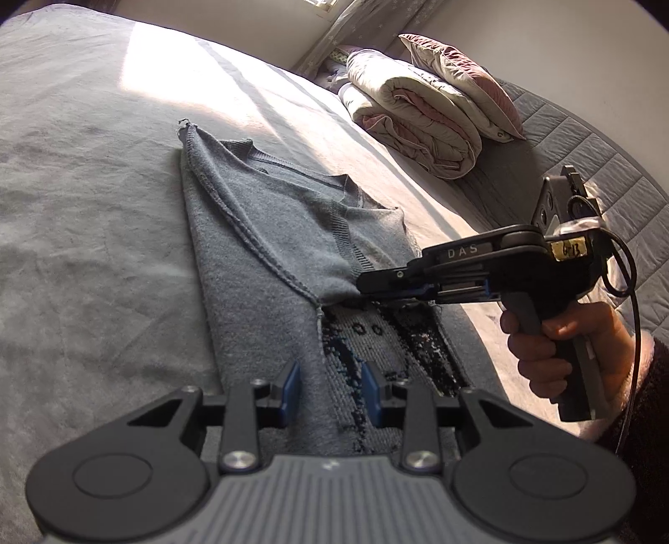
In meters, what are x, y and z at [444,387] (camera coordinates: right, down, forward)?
(0.099, 0.080, 0.248)

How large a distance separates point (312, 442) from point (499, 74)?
181.3cm

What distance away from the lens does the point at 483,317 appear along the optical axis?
0.425m

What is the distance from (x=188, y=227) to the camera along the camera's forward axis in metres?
0.207

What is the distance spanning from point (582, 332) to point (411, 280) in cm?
13.2

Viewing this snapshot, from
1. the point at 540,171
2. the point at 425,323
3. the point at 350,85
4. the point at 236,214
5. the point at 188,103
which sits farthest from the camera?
the point at 350,85

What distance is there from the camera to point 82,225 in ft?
0.486

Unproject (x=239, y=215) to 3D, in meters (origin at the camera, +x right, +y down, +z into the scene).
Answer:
(-0.069, -0.060, 0.227)

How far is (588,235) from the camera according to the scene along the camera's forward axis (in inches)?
5.53

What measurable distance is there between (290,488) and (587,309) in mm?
220

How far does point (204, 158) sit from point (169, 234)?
8.4 centimetres

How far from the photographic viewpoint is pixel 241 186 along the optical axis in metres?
0.263

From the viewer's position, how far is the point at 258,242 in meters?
0.223

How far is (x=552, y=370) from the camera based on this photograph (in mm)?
173

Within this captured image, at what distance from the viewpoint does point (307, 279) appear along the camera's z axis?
227mm

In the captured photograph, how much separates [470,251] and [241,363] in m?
0.151

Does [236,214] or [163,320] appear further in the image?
[236,214]

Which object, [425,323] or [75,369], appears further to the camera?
[425,323]

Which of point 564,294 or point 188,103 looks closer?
point 564,294

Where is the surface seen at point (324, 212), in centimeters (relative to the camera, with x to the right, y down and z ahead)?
(-0.6, -8.4, 31.4)

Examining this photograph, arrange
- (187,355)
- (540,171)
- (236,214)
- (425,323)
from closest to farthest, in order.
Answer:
1. (187,355)
2. (236,214)
3. (425,323)
4. (540,171)

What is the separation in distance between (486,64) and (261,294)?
1.871m

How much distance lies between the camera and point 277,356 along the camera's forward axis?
17.1 cm
